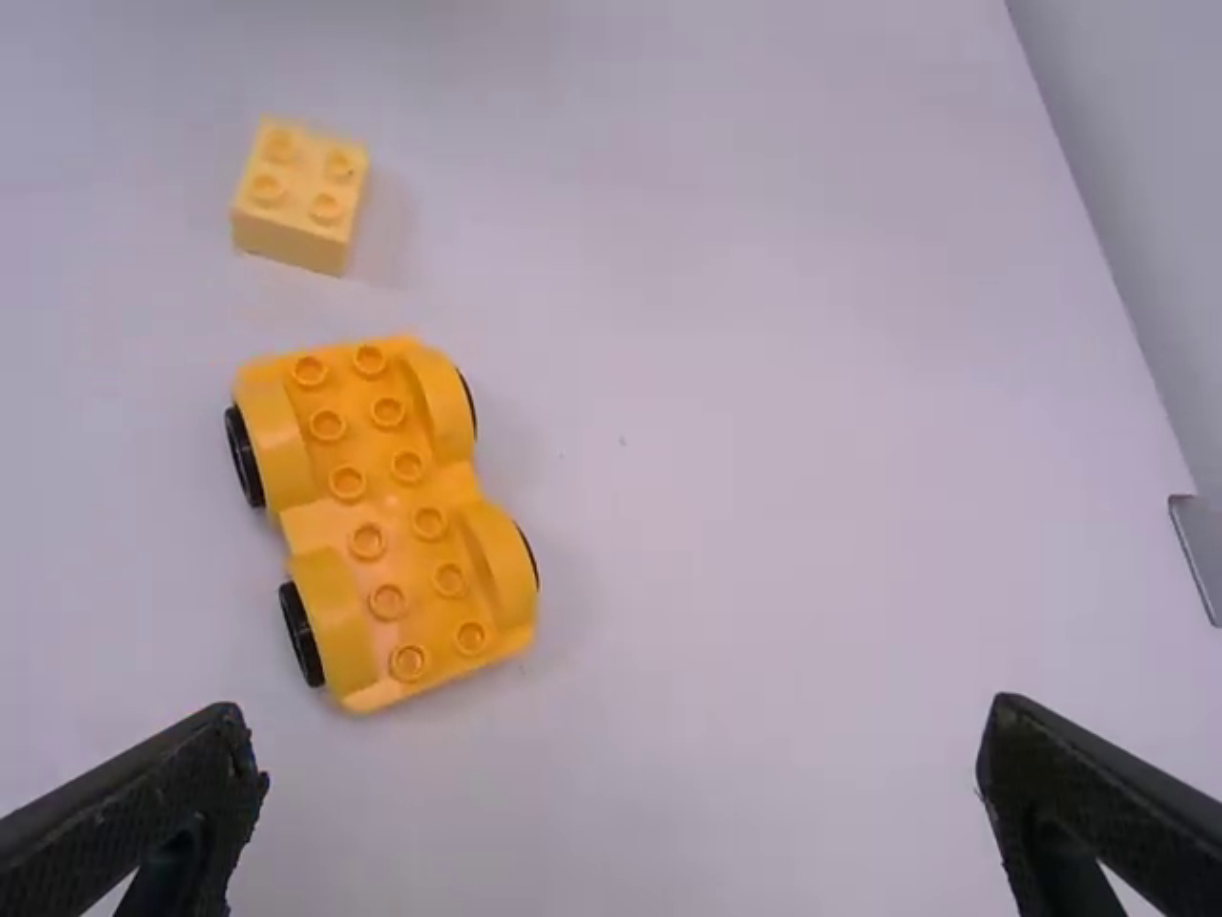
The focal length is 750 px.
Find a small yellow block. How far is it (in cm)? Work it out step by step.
Position in the image: (296, 197)
Edge pixels: (283, 260), (318, 134)
Size in pixels = sqrt((318 - 283)**2 + (260 - 134)**2) = 131 px
Real size ~ 4.0 cm
Depth = focal length * real size / size in pixels = 750 * 4.0 / 131 = 22.9 cm
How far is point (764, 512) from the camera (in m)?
0.267
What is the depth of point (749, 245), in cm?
31.1
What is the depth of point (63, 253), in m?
0.204
